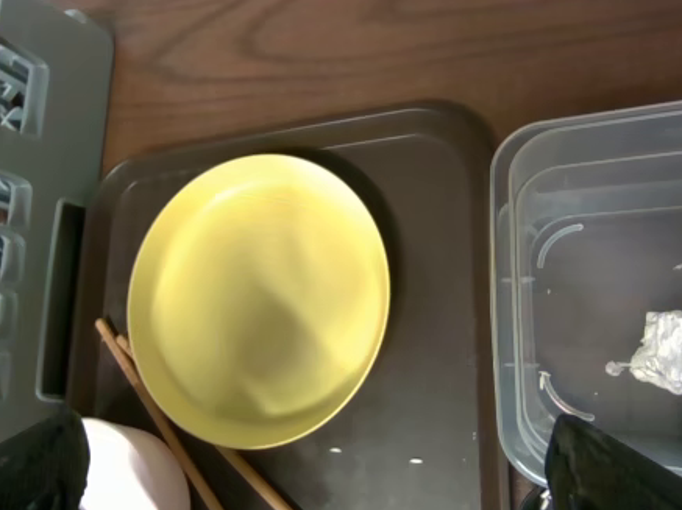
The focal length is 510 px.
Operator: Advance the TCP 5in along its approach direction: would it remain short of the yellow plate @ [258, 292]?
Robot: Yes.
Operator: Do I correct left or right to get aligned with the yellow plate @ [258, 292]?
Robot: From what I can see, left.
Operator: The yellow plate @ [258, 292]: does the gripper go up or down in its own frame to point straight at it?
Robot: It's down in the gripper's frame.
